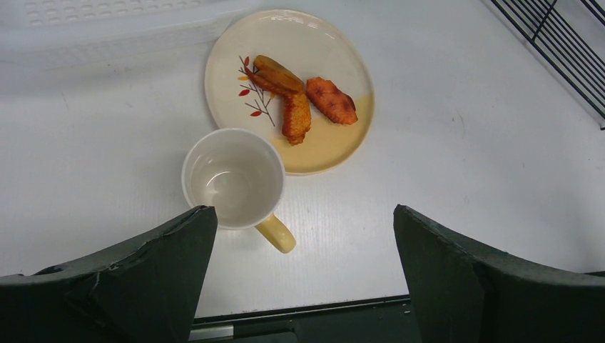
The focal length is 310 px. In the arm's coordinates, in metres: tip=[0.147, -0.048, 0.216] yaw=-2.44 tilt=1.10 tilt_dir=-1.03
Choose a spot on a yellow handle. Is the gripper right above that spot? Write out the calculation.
Yellow handle: pixel (277, 234)
Where the gripper would land: (263, 227)
Offset right in the image: about 0.011 m
Offset up in the image: about -0.005 m
Image right, in the arm's axes = (cos(yaw), sin(yaw)) = (cos(-2.44), sin(-2.44)) = (-0.764, -0.645)
Image up, in the arm's axes = (-sin(yaw), cos(yaw)) = (0.645, -0.764)
Move = offset right * image right + offset up * image up = 0.011 * (-0.764, -0.645) + (-0.005) * (0.645, -0.764) = (-0.012, -0.003) m
Target = tip + move = (0.147, -0.048) + (-0.012, -0.003) = (0.135, -0.051) m
Length of the move = sqrt((-0.012)^2 + (-0.003)^2) = 0.012 m
Lined up (within 0.02 m)? 0.012 < 0.02, so yes
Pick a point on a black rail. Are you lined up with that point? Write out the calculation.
Black rail: pixel (300, 314)
Where the gripper would land: (263, 227)
Offset right in the image: about 0.060 m
Offset up in the image: about -0.090 m
Image right, in the arm's axes = (cos(yaw), sin(yaw)) = (cos(-2.44), sin(-2.44)) = (-0.764, -0.645)
Image up, in the arm's axes = (-sin(yaw), cos(yaw)) = (0.645, -0.764)
Move = offset right * image right + offset up * image up = 0.060 * (-0.764, -0.645) + (-0.090) * (0.645, -0.764) = (-0.104, 0.030) m
Target = tip + move = (0.147, -0.048) + (-0.104, 0.030) = (0.043, -0.018) m
Length of the move = sqrt((-0.104)^2 + 0.030^2) = 0.108 m
Lined up (within 0.02 m)? 0.108 >= 0.02, so no
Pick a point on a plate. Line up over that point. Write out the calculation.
Plate: pixel (307, 43)
Where the gripper would land: (263, 227)
Offset right in the image: about 0.062 m
Offset up in the image: about 0.234 m
Image right, in the arm's axes = (cos(yaw), sin(yaw)) = (cos(-2.44), sin(-2.44)) = (-0.764, -0.645)
Image up, in the arm's axes = (-sin(yaw), cos(yaw)) = (0.645, -0.764)
Move = offset right * image right + offset up * image up = 0.062 * (-0.764, -0.645) + 0.234 * (0.645, -0.764) = (0.104, -0.219) m
Target = tip + move = (0.147, -0.048) + (0.104, -0.219) = (0.251, -0.267) m
Length of the move = sqrt(0.104^2 + (-0.219)^2) = 0.242 m
Lined up already (within 0.02 m)? 0.242 >= 0.02, so no
